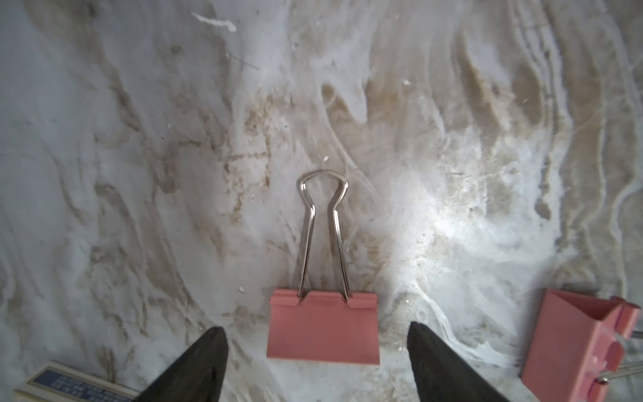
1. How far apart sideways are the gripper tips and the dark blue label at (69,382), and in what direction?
Roughly 6 in to the left for the dark blue label at (69,382).
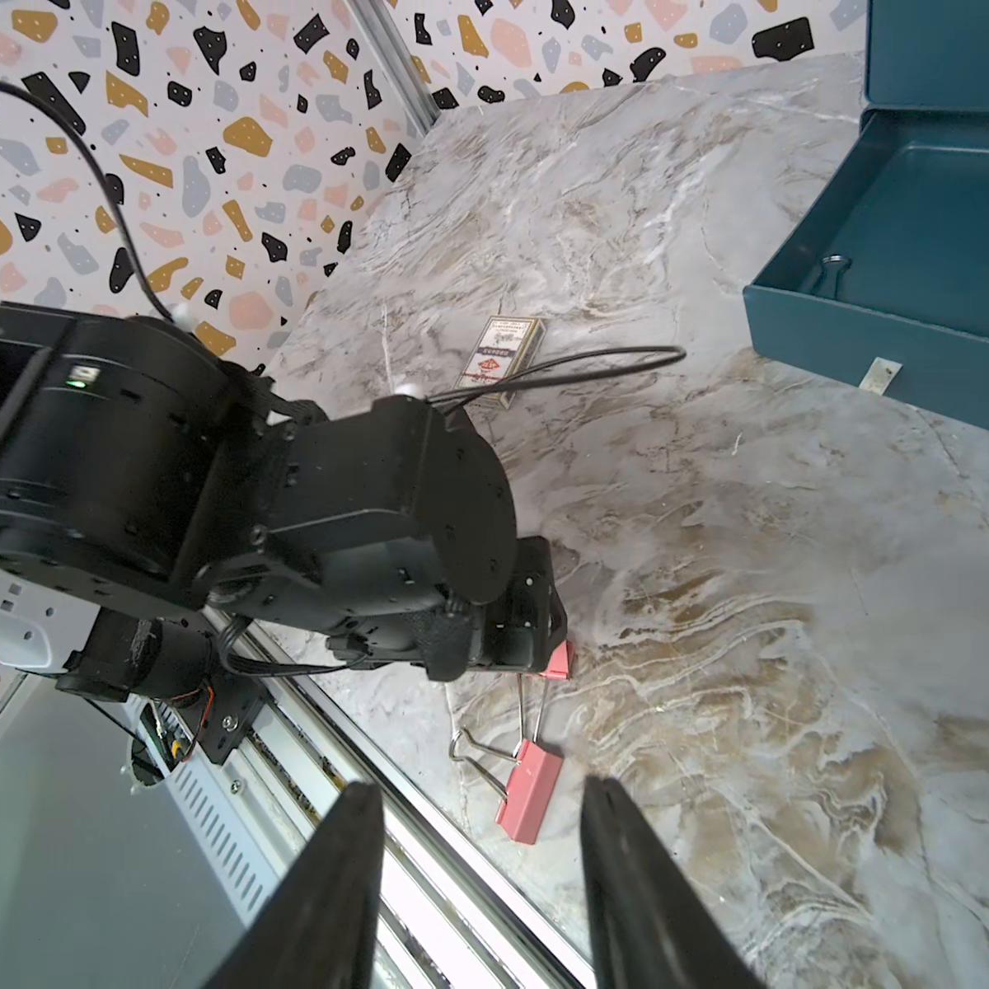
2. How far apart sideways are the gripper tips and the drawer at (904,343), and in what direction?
Roughly 9 in to the right for the drawer at (904,343).
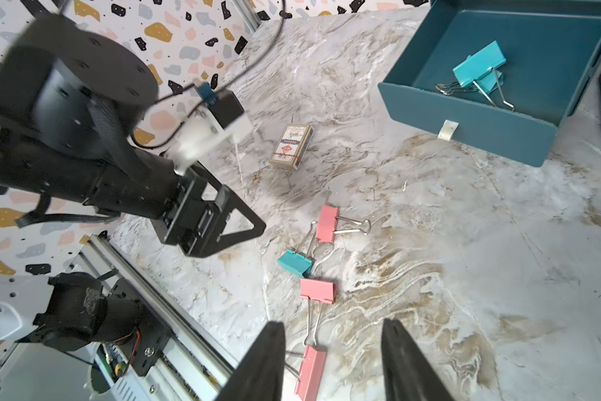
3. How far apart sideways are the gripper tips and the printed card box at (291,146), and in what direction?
Roughly 3 in to the left for the printed card box at (291,146).
